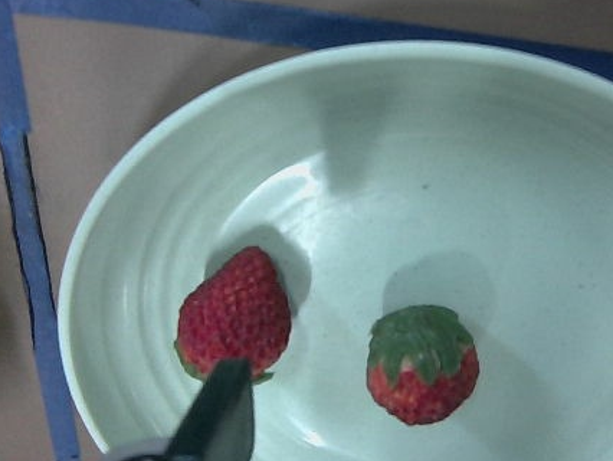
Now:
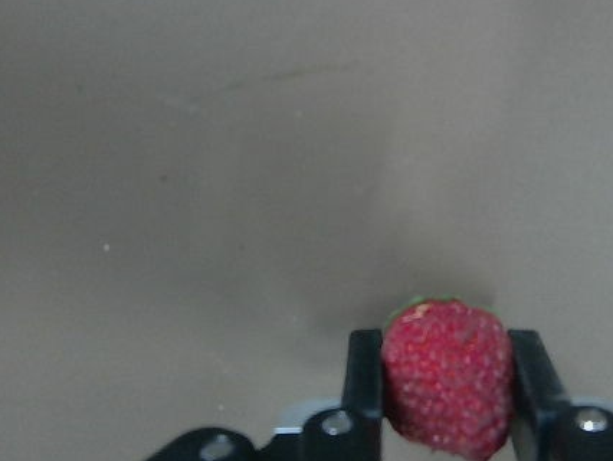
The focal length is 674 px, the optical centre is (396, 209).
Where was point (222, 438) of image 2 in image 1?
on the gripper
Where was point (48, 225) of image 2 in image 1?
out of view
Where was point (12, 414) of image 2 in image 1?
out of view
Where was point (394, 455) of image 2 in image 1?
out of view
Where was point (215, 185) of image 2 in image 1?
out of view
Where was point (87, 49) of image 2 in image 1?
out of view
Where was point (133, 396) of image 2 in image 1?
out of view
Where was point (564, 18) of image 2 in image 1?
out of view
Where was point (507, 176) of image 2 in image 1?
out of view
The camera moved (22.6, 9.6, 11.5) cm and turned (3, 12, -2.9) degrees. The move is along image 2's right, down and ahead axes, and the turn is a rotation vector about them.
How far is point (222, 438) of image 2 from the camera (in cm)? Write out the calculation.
Match in image 1: it moves with the camera, so can't triangulate
Depth by eye: about 10.9 cm
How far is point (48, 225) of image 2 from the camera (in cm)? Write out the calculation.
Match in image 1: out of view, so can't triangulate
Depth by eye: about 13.5 cm
